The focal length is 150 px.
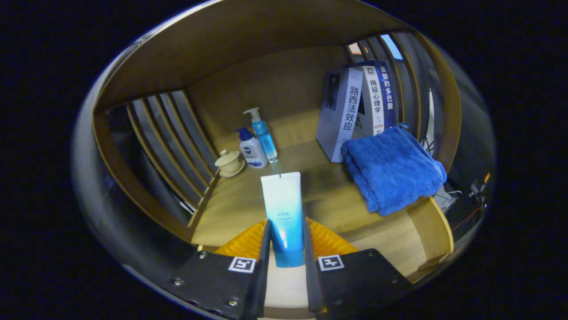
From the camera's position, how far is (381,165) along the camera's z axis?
0.205 m

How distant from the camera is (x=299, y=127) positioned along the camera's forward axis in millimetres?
445

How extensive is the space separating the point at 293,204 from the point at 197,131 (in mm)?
418

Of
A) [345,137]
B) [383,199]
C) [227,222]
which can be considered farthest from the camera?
[345,137]

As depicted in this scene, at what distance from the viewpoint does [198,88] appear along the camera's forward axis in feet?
1.078

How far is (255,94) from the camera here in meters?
0.370

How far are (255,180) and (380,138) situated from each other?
0.325 metres

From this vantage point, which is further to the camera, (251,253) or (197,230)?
(197,230)

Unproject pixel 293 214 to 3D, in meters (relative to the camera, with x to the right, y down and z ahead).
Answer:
(0.006, 0.057, 0.139)

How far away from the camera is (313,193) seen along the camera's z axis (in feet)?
0.925

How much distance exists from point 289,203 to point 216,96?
0.421 metres

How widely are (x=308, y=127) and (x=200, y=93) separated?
0.375 m

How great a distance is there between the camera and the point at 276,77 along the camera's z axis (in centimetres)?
34.3

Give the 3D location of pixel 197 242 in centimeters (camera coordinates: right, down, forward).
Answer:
(-19.2, 18.7, 22.1)

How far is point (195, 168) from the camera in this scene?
333 millimetres

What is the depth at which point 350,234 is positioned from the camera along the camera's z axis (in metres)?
0.188

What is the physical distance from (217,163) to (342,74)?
0.421 metres

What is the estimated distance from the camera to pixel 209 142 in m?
0.432

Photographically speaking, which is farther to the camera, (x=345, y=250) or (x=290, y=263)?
(x=290, y=263)

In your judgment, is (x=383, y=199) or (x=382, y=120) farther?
(x=382, y=120)

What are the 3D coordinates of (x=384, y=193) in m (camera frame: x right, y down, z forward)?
(0.139, 0.045, 0.174)

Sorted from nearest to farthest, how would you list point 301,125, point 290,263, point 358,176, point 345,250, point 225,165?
1. point 345,250
2. point 290,263
3. point 358,176
4. point 225,165
5. point 301,125

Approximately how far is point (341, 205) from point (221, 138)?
0.420 metres
